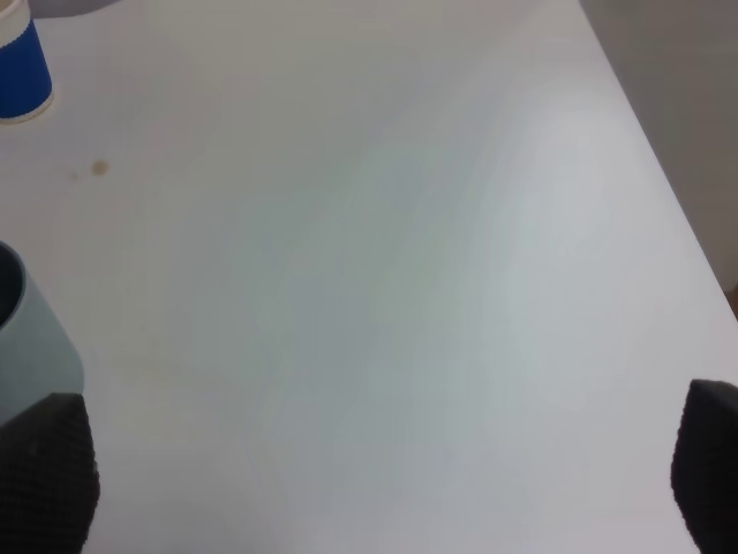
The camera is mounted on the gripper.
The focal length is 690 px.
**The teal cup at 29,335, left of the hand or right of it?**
Left for the teal cup at 29,335.

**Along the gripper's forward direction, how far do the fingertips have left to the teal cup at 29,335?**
Roughly 202 mm.

